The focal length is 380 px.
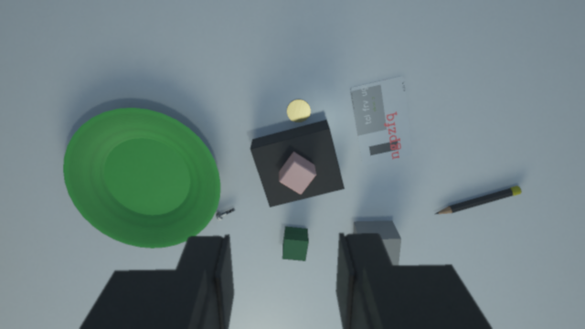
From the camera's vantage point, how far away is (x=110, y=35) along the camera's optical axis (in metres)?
0.36

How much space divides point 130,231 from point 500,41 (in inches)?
16.91

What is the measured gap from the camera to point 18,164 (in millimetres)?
409

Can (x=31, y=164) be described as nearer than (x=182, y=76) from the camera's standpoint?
No

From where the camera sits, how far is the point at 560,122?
0.40 meters

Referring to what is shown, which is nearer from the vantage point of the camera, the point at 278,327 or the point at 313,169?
the point at 313,169

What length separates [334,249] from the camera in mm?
455

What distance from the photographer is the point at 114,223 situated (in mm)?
423

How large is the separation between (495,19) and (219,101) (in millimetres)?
274

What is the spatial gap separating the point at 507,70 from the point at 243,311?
1.338 ft

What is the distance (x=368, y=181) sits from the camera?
16.60 inches

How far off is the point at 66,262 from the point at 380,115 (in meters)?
0.40

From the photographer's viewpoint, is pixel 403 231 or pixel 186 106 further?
pixel 403 231

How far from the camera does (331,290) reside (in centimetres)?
47.9

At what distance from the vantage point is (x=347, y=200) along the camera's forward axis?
0.43 meters

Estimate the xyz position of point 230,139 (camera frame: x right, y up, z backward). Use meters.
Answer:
(-0.064, 0.026, -0.401)

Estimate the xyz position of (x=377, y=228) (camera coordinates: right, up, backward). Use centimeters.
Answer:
(9.5, -7.1, -42.7)

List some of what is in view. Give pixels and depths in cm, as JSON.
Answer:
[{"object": "bolt", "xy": [221, 215], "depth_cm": 42.8}, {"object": "cube", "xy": [297, 173], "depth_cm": 35.6}, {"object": "box", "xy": [307, 147], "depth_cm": 37.3}, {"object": "pencil", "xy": [481, 200], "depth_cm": 42.3}, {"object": "plate", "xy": [142, 177], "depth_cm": 41.2}, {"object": "coin", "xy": [298, 111], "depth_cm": 38.8}]
